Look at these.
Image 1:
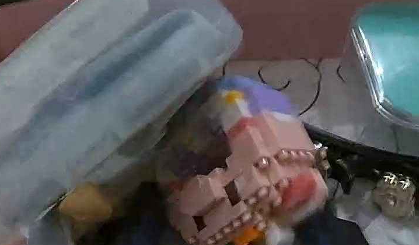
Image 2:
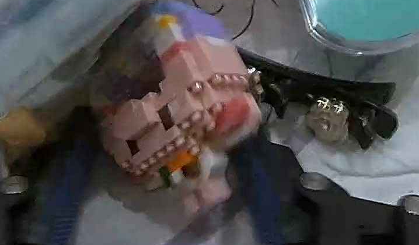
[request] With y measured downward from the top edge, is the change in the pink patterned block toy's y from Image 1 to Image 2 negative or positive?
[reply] negative
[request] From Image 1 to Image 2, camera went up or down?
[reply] down
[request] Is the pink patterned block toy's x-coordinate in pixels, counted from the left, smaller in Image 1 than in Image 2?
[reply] no
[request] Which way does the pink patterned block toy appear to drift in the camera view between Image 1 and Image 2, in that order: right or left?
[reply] left
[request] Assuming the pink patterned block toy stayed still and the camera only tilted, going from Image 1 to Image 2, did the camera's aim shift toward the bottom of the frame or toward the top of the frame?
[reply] toward the bottom of the frame
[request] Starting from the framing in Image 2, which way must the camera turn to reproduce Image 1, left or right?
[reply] left
